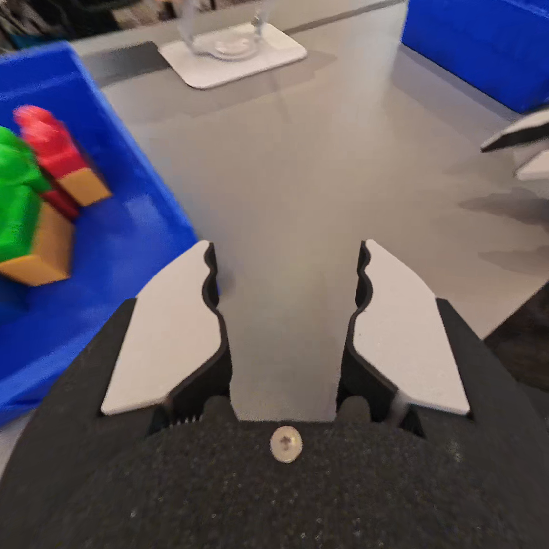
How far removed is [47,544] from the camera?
1.68 inches

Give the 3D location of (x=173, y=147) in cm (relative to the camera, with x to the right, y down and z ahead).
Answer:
(-13.1, -16.8, 34.7)

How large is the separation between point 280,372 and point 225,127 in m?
0.33

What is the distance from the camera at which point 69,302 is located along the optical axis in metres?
0.25

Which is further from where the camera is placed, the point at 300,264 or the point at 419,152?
the point at 419,152

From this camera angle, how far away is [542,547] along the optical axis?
0.133 ft

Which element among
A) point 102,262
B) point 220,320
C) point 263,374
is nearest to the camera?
point 220,320

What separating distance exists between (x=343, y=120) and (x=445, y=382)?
39.4cm

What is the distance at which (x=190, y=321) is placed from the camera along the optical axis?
8.2cm

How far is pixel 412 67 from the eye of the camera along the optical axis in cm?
42.4

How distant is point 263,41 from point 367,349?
60.4 cm

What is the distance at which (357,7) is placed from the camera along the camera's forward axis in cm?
54.4

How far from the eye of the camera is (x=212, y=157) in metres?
0.34

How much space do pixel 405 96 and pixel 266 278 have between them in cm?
37.4

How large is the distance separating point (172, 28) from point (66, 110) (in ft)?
1.20

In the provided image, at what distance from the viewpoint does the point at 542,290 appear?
33.5 centimetres

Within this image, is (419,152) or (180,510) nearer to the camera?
(180,510)

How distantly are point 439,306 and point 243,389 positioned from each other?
0.564 feet

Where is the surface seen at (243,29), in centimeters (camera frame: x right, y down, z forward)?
(-5.8, -47.4, 49.0)

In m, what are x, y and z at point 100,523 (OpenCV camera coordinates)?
(-0.026, 0.038, 0.044)

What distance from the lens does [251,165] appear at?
0.33 meters

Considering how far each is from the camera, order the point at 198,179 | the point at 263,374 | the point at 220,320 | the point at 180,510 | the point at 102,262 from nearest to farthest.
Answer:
the point at 180,510
the point at 220,320
the point at 263,374
the point at 102,262
the point at 198,179

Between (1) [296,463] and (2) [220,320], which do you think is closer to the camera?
(1) [296,463]
